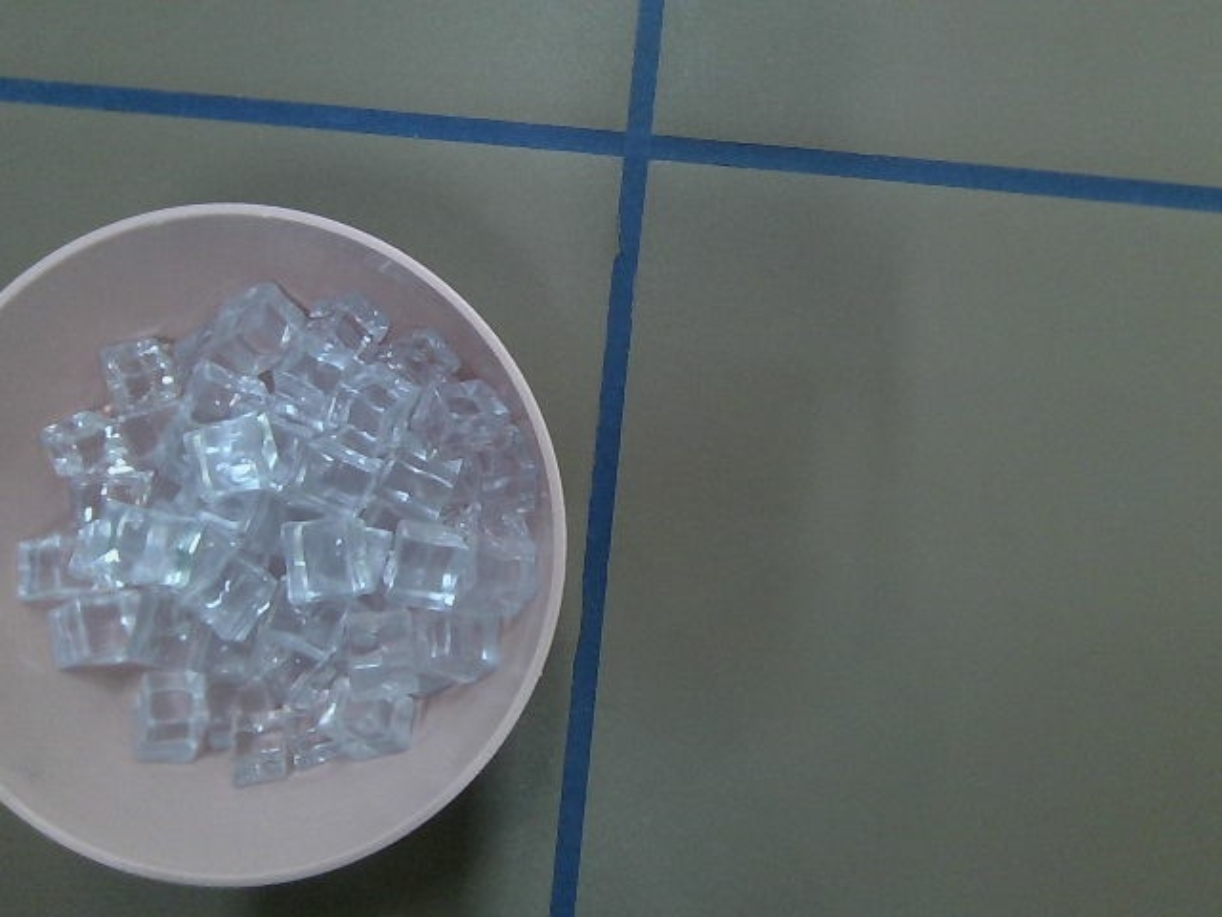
Q1. The ice @ x=172, y=698 less wide than 0.01 metres? Reply YES or NO.
A1. NO

Q2. Looking at this photo, what's the depth of the pink bowl, in m? Digits only.
A2. 0.285

Q3. Camera-to-ice @ x=172, y=698 range, in m? Digits only.
A3. 0.307

